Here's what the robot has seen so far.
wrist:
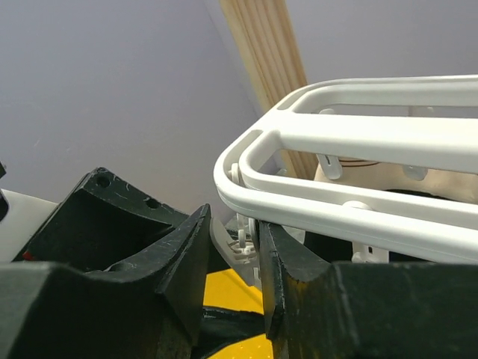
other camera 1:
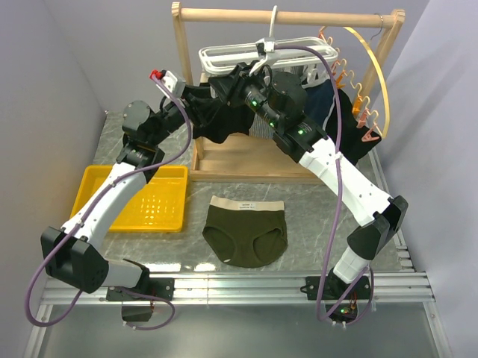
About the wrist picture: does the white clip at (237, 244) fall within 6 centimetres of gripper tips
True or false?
true
